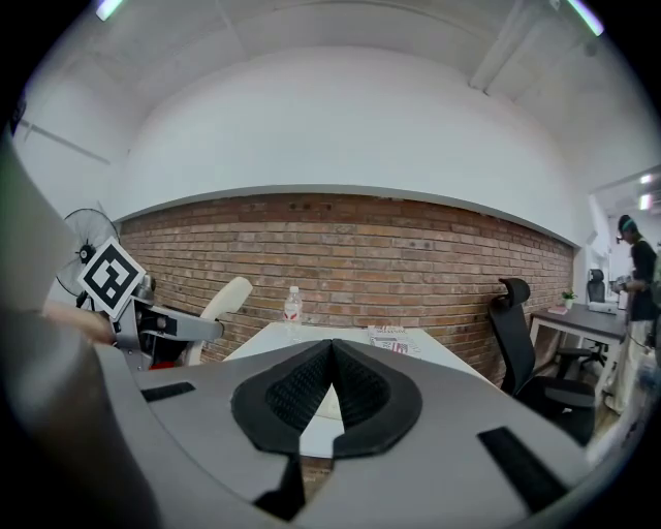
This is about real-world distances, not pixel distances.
The distance of the spot at x=312, y=302 from the spot at x=312, y=187 is about 22.3 in.
The spot at x=359, y=271 is at a depth of 30.5 in.
From the viewpoint of this photo, the spot at x=248, y=172 is 26.4 in away.
The depth of the spot at x=207, y=215 is 33.1 in.
The spot at x=312, y=187 appears at a camera distance of 27.2 in.
Taking depth into account, the spot at x=207, y=215 and the spot at x=248, y=172 are 17.9 in apart.
The spot at x=390, y=309 has a depth from the camera of 29.9 in.
From the look of it, the spot at x=312, y=302 is 30.9 in from the camera.
